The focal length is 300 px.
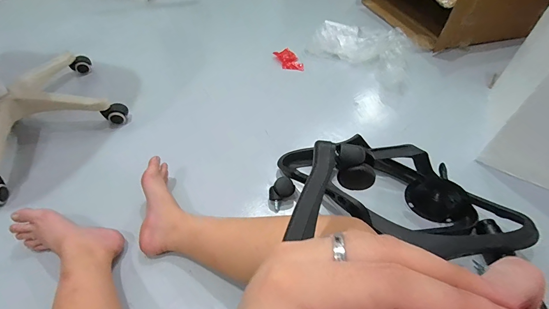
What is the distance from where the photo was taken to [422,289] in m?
0.097

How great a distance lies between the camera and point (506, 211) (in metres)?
0.633

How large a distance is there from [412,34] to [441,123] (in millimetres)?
516

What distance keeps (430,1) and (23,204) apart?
1.475 m

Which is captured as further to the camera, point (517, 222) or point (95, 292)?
point (517, 222)

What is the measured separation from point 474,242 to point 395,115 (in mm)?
475

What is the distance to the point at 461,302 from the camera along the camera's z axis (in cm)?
9.4

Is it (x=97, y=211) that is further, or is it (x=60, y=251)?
(x=97, y=211)

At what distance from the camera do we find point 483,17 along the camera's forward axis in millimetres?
1141

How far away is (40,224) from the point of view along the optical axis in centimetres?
58.1

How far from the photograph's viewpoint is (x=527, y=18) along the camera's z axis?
1.071m

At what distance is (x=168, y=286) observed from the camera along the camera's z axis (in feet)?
1.934

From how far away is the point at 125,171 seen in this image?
36.00 inches

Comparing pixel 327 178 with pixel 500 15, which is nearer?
pixel 327 178

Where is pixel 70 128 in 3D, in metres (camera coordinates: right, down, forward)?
(-0.565, -0.072, 0.825)

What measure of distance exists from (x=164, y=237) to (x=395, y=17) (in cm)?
137.7

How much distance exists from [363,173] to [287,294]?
29.9cm

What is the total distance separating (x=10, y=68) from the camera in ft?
2.682

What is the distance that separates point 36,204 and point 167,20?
114.0cm

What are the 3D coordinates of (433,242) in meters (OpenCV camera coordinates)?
(0.348, 0.192, 0.654)

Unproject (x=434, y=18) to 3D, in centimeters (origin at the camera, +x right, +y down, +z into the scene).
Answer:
(65.6, -55.7, 122.2)

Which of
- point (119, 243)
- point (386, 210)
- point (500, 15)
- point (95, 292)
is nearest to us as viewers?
point (95, 292)

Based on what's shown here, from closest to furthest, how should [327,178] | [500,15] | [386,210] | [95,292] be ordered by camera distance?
[327,178] < [95,292] < [386,210] < [500,15]
